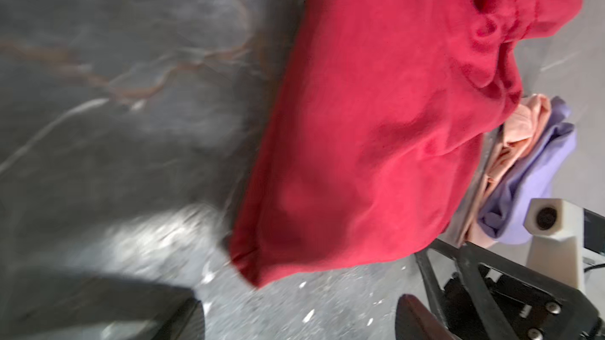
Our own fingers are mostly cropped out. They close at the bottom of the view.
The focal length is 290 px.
- the cloth @ (x=527, y=181) forward separation from the gripper tips along the approach axis (cm): 27.6
- the cloth @ (x=527, y=181) lateral side vs the fingertips: right
